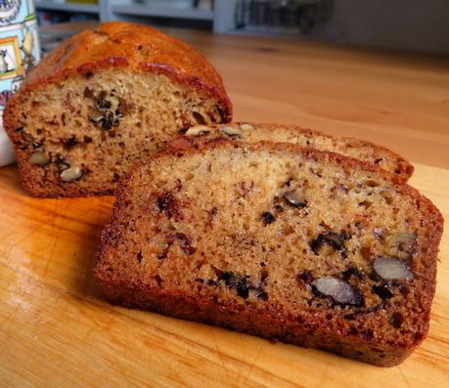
Tell me the actual length of the loaf of bread located at (x=276, y=247). Roughly is fine. Tell me briefly. I'd say 10 cm.
